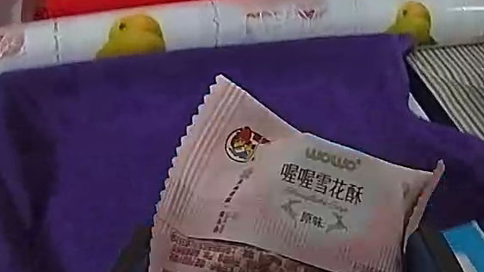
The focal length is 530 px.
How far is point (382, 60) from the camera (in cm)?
43.7
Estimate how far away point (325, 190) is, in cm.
11.6
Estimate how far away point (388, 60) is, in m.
0.434
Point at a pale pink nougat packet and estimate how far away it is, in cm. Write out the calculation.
Location: (278, 219)
Edges: (167, 179), (404, 243)
Size in the image = √((404 - 167)² + (243 - 179)²) = 245 px
True size ≈ 5.5 cm
Depth = focal length × true size / size in the image = 530 × 5.5 / 245 = 11.9 cm
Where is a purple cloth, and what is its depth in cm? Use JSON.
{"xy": [72, 154], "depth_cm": 34.6}
